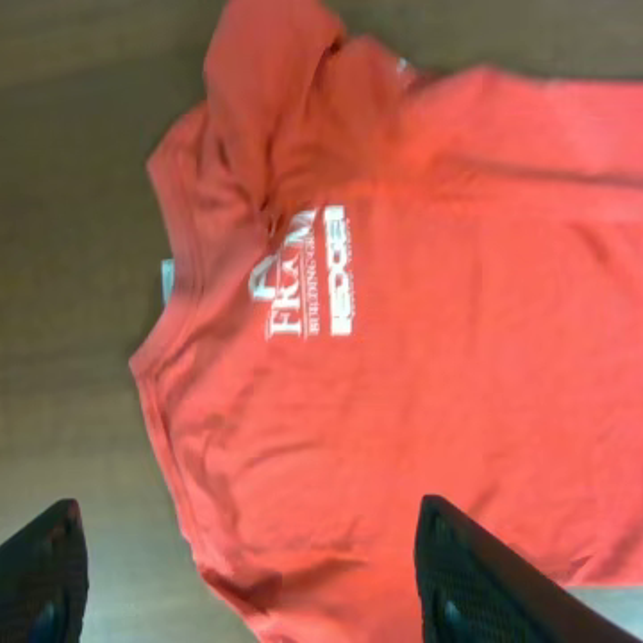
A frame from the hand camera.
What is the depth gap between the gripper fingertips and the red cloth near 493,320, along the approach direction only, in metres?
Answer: 0.319 metres
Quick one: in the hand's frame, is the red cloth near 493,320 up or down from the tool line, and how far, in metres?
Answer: down: 0.116 metres
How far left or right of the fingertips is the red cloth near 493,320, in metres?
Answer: right: 0.178 metres
